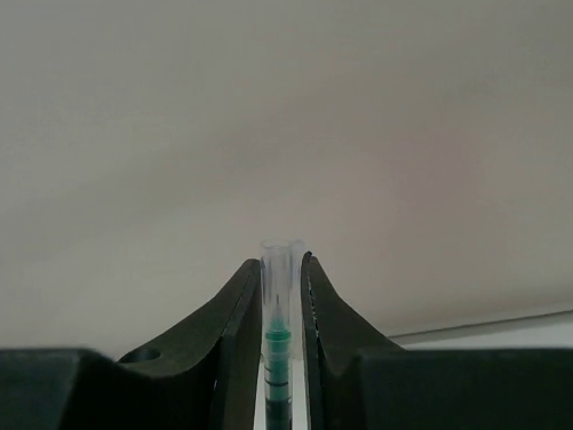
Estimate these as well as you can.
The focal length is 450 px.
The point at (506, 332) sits 18.4 inches from the camera.
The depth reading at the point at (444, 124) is 15.2 inches.
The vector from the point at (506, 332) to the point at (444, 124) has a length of 9.3 inches.
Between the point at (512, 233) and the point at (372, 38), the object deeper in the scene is the point at (512, 233).
